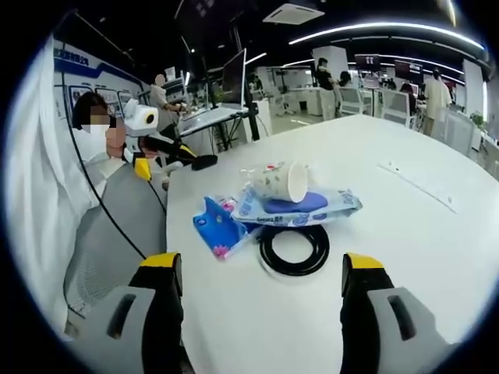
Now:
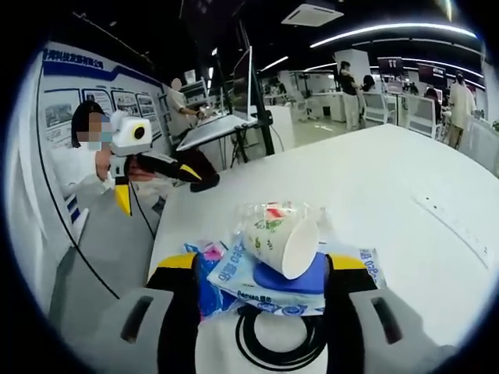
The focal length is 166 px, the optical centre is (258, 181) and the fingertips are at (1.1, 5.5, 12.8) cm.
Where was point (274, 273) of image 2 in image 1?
[281, 203]
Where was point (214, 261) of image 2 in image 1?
[228, 210]
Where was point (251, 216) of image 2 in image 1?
[255, 173]
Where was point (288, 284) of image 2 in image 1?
[293, 207]
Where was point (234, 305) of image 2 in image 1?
[254, 233]
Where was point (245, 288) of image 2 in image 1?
[262, 215]
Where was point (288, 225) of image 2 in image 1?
[287, 165]
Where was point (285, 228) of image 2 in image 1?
[285, 167]
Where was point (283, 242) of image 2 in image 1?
[286, 174]
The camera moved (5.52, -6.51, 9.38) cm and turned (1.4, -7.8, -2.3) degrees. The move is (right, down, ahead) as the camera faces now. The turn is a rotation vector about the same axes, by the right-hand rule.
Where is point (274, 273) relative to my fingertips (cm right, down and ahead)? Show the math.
Match in image 1: (281, 203)
Lens distortion: too large to triangulate
Depth by eye ≈ 17.9 cm
Right of the camera ≈ 1.9 cm
Down from the camera ≈ 11.3 cm
From the fingertips = (right, down, depth) − fingertips = (1.9, 11.3, 17.9) − (1.1, 5.5, 12.8) = (0.8, 5.8, 5.1) cm
Between the fingers? no
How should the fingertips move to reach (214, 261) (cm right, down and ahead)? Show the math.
Match in image 1: (228, 210)
Lens distortion: too large to triangulate
Depth by eye ≈ 24.2 cm
Right of the camera ≈ -7.3 cm
Down from the camera ≈ 13.2 cm
From the fingertips = (right, down, depth) − fingertips = (-7.3, 13.2, 24.2) − (1.1, 5.5, 12.8) = (-8.4, 7.7, 11.4) cm
Between the fingers? no
